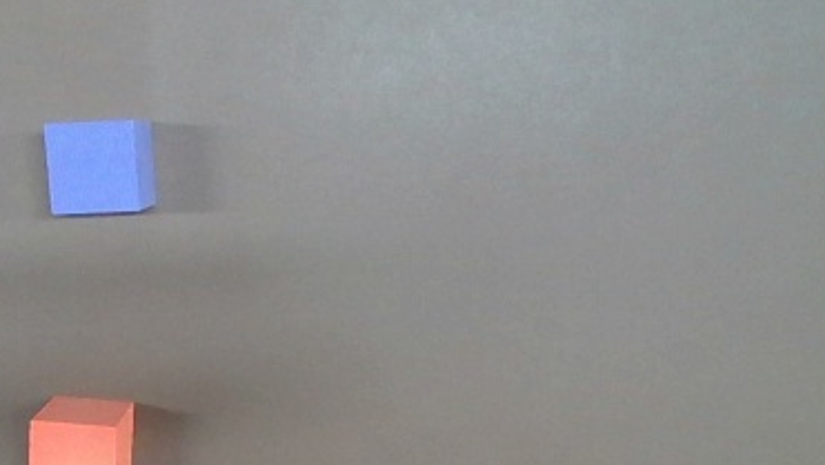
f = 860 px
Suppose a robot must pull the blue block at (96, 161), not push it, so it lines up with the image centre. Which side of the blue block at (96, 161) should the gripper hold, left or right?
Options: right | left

right

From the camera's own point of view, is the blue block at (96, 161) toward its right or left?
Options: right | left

left

